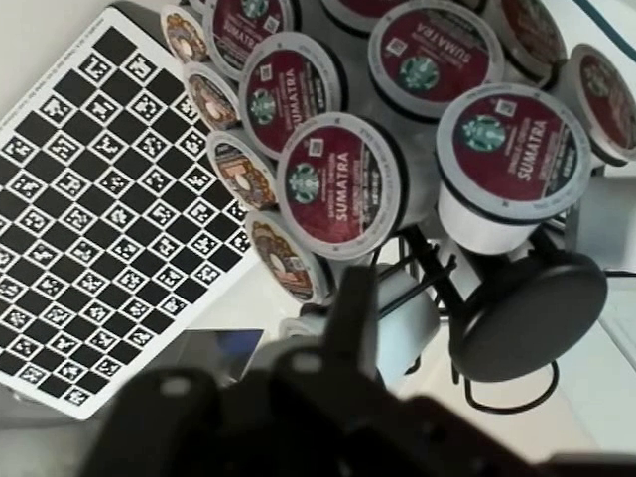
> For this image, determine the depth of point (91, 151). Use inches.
21
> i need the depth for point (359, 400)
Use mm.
105
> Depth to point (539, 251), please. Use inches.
10
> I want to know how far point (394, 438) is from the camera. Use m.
0.09
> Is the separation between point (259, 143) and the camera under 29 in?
yes
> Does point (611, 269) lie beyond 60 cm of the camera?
no
